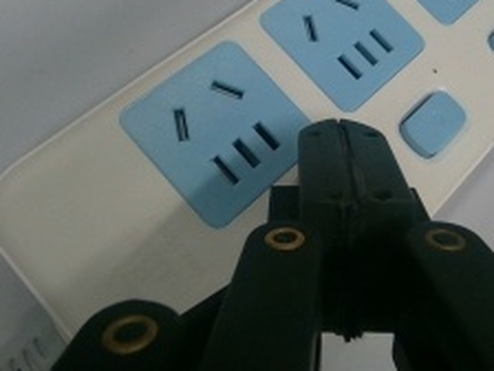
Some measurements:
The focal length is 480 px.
Suppose an object were set at the exact midpoint of the power strip and the blue button located at (433, 122). Would it show up right of the power strip in the image?

yes

If a spotlight sweeping sideways lit the power strip first and then the blue button located at (433, 122), which way was it moving, right or left?

right

